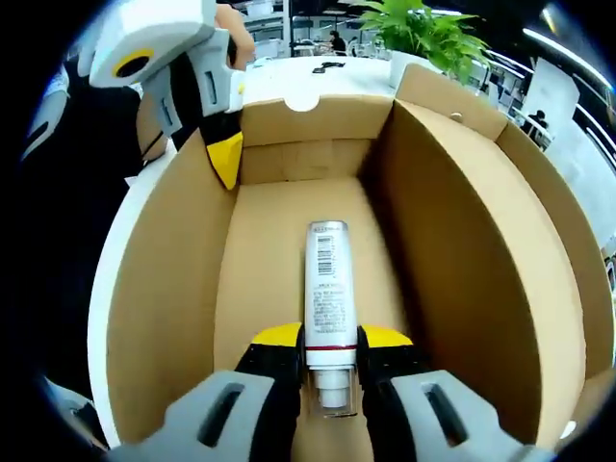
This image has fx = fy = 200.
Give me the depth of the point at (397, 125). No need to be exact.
6 inches
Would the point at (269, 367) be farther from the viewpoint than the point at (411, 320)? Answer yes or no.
no
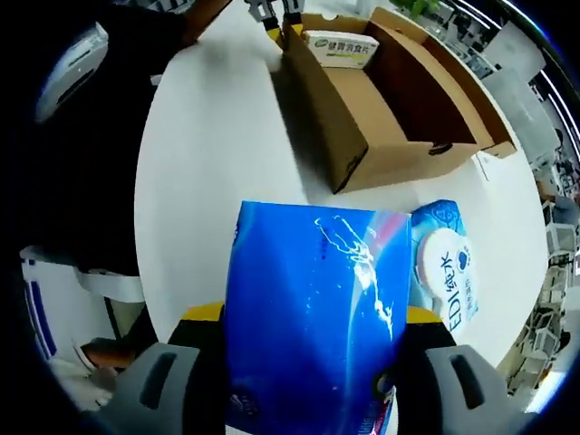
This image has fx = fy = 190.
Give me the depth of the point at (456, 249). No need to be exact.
5 inches
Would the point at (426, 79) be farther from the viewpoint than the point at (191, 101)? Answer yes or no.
no
